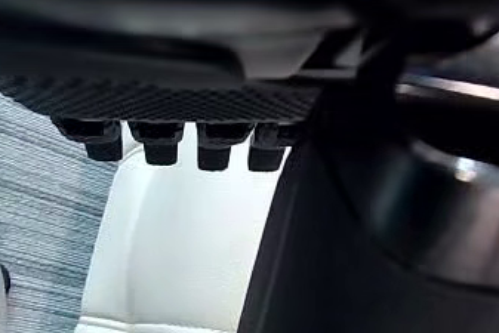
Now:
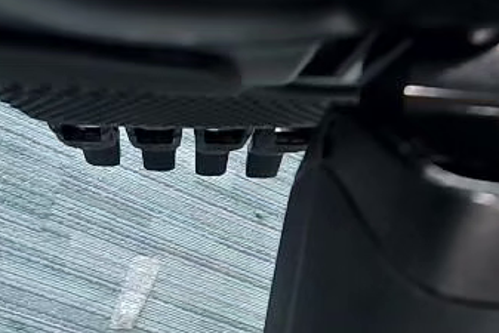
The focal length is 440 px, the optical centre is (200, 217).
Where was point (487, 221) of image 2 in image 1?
moved
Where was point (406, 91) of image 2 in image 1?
moved
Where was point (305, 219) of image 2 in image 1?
on the gripper
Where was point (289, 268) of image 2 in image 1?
on the gripper
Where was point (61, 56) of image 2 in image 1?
on the gripper
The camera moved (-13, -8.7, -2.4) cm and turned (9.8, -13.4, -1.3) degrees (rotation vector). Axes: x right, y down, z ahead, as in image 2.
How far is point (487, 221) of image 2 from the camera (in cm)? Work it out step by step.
Same point in image 1: it moved, so can't triangulate
Depth ~ 4.1 cm
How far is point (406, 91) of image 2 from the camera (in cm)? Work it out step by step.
Same point in image 1: it moved, so can't triangulate
Depth ~ 4.7 cm
